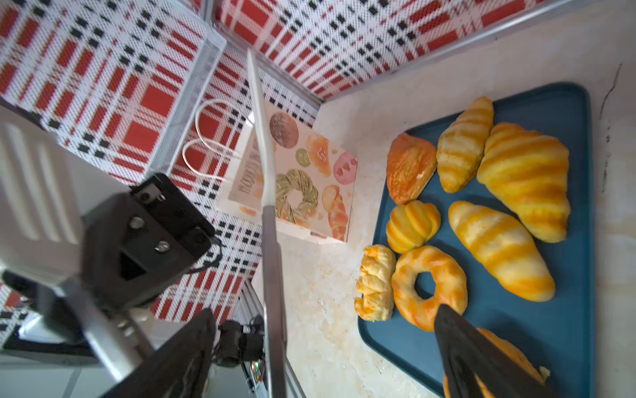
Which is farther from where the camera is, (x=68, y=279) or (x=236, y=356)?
(x=236, y=356)

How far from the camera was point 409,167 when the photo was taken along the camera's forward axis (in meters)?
0.386

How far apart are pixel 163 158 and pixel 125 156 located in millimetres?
102

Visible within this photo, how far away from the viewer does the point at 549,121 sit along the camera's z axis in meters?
0.278

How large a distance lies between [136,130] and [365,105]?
0.680 meters

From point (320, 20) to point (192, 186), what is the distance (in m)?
0.613

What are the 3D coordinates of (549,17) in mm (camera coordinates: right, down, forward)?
(337, -246, 330)

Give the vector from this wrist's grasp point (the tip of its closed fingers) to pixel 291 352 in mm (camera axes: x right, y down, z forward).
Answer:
(-72, 299, 430)

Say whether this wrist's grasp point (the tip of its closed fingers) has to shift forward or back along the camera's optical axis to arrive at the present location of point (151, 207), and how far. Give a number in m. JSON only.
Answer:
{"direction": "forward", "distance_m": 0.069}

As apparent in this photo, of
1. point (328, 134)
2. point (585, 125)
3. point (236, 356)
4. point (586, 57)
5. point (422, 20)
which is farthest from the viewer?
point (328, 134)

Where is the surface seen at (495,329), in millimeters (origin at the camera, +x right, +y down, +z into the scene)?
(196, 144, 252)

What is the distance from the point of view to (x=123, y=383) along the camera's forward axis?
0.065m

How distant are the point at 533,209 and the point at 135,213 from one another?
0.358 metres

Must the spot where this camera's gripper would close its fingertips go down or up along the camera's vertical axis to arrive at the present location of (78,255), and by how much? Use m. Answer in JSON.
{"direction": "up", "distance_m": 0.024}

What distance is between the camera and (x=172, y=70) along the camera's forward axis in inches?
27.03

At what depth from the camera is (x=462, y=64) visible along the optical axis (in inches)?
16.56

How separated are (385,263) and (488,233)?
15.0cm

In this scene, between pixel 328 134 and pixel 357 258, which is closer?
pixel 357 258

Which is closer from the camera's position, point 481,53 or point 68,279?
point 68,279

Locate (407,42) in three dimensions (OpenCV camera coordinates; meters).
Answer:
(0.209, -0.346, 0.544)

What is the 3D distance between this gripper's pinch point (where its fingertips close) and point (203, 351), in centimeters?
5.3

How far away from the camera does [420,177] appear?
1.224ft

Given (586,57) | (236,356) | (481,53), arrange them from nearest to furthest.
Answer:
1. (586,57)
2. (481,53)
3. (236,356)

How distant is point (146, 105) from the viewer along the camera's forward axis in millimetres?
666

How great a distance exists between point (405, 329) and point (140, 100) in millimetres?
863

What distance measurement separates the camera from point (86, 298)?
3.54 inches

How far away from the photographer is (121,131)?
2.116ft
